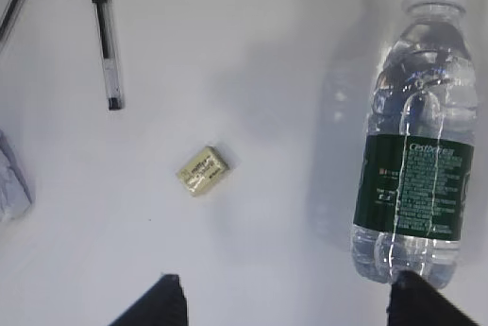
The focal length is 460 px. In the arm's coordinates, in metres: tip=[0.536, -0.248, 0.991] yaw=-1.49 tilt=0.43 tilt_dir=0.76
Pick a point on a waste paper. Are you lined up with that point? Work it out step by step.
Waste paper: pixel (2, 173)
Where the gripper would land: (353, 208)
Offset right in the picture: about -0.275 m
Offset up in the picture: about 0.014 m
Picture right, in the arm's axes = (cos(yaw), sin(yaw)) = (cos(-1.49), sin(-1.49)) = (0.081, -0.997)
Picture up, in the arm's axes = (-sin(yaw), cos(yaw)) = (0.997, 0.081)
Move = offset right * picture right + offset up * picture up = -0.275 * (0.081, -0.997) + 0.014 * (0.997, 0.081) = (-0.008, 0.275) m
Goal = tip + move = (0.536, -0.248) + (-0.008, 0.275) = (0.528, 0.027) m
Distance to move = sqrt((-0.008)^2 + 0.275^2) = 0.275 m
Lined up (within 0.02 m)? 0.275 >= 0.02, so no
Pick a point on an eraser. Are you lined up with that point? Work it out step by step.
Eraser: pixel (204, 171)
Where the gripper would land: (353, 208)
Offset right in the picture: about -0.109 m
Offset up in the picture: about 0.018 m
Picture right, in the arm's axes = (cos(yaw), sin(yaw)) = (cos(-1.49), sin(-1.49)) = (0.081, -0.997)
Picture up, in the arm's axes = (-sin(yaw), cos(yaw)) = (0.997, 0.081)
Move = offset right * picture right + offset up * picture up = -0.109 * (0.081, -0.997) + 0.018 * (0.997, 0.081) = (0.009, 0.110) m
Goal = tip + move = (0.536, -0.248) + (0.009, 0.110) = (0.545, -0.138) m
Distance to move = sqrt(0.009^2 + 0.110^2) = 0.110 m
Lined up (within 0.02 m)? 0.110 >= 0.02, so no
